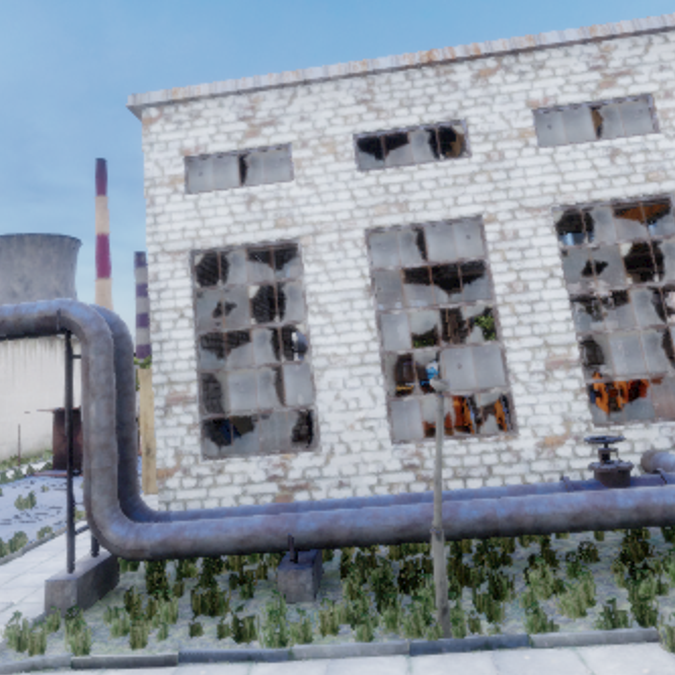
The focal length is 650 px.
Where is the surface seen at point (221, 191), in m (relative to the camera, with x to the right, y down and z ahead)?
(-3.02, -3.85, 16.28)

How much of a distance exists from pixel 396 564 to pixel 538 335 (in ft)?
20.0

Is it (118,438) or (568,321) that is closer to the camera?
(118,438)

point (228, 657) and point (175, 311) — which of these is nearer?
point (228, 657)

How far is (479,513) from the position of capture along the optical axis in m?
11.3

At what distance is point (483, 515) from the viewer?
11.2 meters

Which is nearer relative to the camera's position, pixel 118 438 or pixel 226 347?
pixel 118 438

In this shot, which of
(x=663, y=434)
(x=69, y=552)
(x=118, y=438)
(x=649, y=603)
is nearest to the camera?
(x=649, y=603)

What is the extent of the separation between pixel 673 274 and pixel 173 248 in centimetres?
4701

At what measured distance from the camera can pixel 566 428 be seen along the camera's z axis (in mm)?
15568

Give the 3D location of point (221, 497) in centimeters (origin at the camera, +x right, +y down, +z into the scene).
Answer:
(-277, 357, 1598)

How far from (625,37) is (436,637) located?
1433 centimetres

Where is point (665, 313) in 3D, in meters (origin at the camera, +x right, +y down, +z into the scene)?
(16.44, -1.60, 34.35)

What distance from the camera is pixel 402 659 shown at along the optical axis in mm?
8958

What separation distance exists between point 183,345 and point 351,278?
449 centimetres

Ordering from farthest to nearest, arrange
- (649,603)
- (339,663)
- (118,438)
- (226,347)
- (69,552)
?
(226,347) > (118,438) > (69,552) > (649,603) > (339,663)

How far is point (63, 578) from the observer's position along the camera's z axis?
11557 mm

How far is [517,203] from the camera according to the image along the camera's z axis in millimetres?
15810

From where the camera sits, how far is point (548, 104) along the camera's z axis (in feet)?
52.0

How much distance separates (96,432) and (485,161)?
10842mm

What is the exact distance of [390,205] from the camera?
52.5ft

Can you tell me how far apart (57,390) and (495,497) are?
41.0 m

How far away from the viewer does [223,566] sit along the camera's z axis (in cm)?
1337
